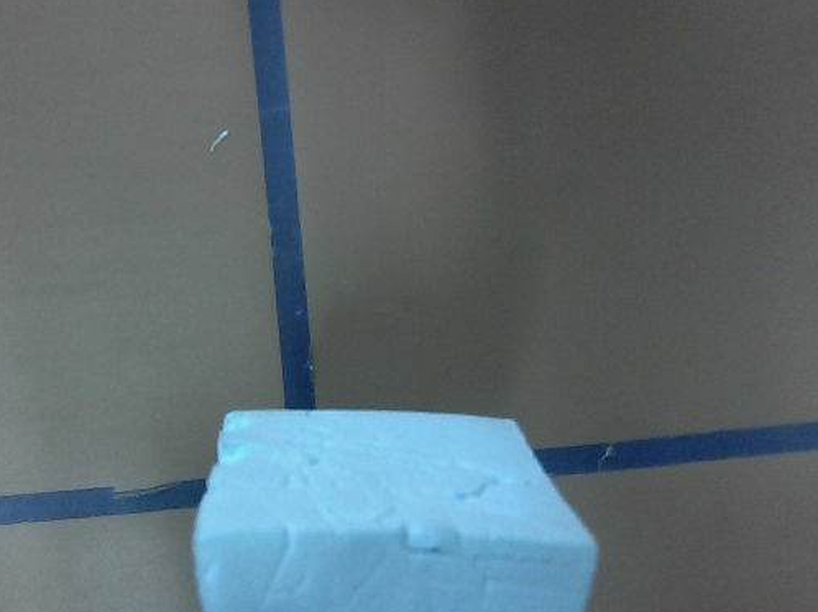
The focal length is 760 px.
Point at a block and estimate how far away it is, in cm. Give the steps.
Position in the image: (396, 563)
Opposite edges: (196, 568), (593, 568)
Size in the image = 593 - 196 = 397 px
True size ~ 6.2 cm
Distance = focal length * true size / size in the image = 760 * 6.2 / 397 = 11.9 cm
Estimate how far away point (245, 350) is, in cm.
24.9
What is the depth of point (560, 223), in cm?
24.5
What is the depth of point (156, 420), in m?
0.252
